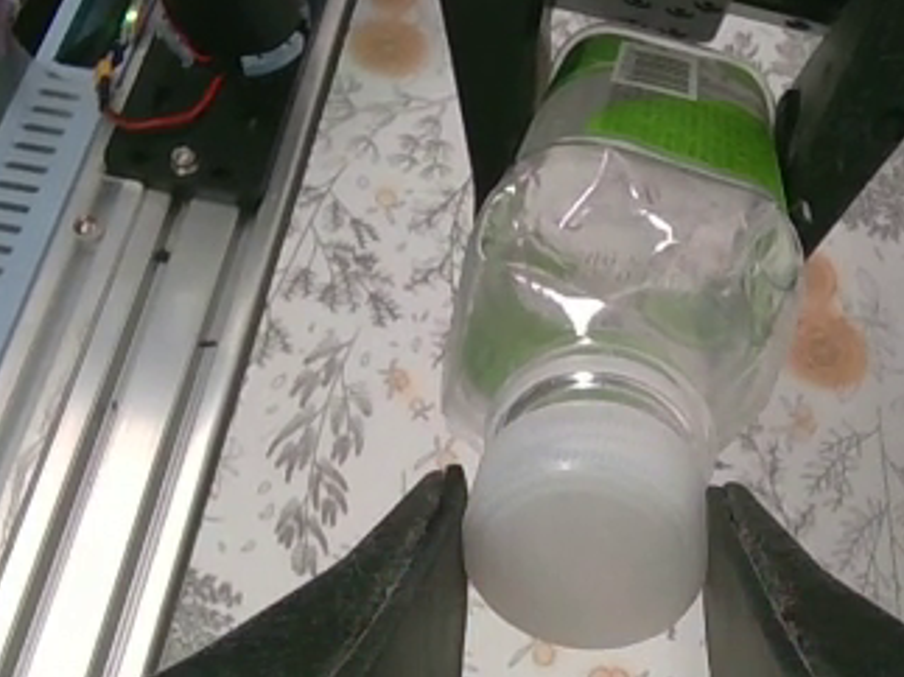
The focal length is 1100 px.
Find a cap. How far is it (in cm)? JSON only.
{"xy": [586, 521], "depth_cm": 13.9}
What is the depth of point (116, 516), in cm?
41.8
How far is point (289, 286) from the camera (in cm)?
48.3
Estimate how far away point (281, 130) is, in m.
0.516
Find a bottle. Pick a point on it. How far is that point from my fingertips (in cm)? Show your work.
Where the fingertips would meet: at (588, 506), depth ≈ 14.9 cm
Bottle: at (631, 283), depth ≈ 17.2 cm
Ahead = object depth − fingertip depth = 17.2 − 14.9 = 2.3 cm
Right of the fingertips ≈ 0.6 cm
Down from the fingertips ≈ -3.2 cm
Distance = √(ahead² + right² + down²) = √(2.3² + 0.6² + (-3.2)²) = 4.0 cm
